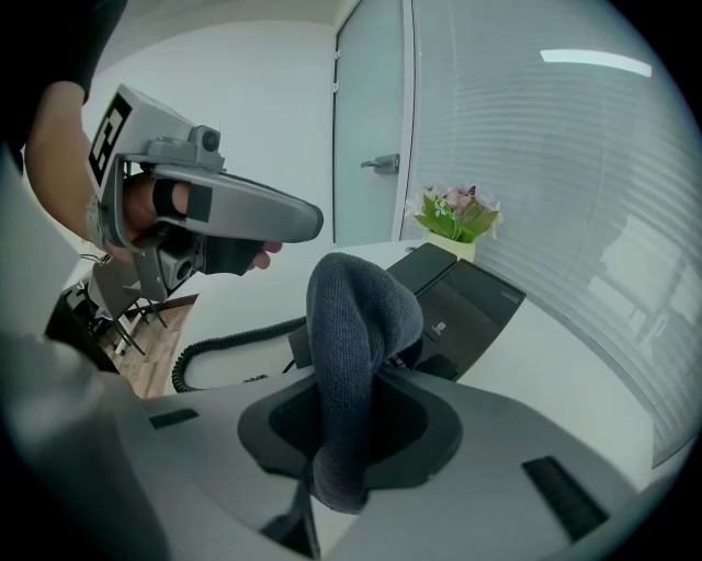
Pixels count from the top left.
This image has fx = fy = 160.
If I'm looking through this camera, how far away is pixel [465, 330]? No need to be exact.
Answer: 11 cm
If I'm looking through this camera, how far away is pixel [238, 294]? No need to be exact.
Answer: 25 cm
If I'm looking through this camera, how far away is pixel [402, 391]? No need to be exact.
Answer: 7 cm
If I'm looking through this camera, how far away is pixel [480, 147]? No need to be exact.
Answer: 28 cm
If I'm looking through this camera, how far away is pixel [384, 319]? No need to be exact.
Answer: 10 cm
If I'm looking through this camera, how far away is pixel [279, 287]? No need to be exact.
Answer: 28 cm
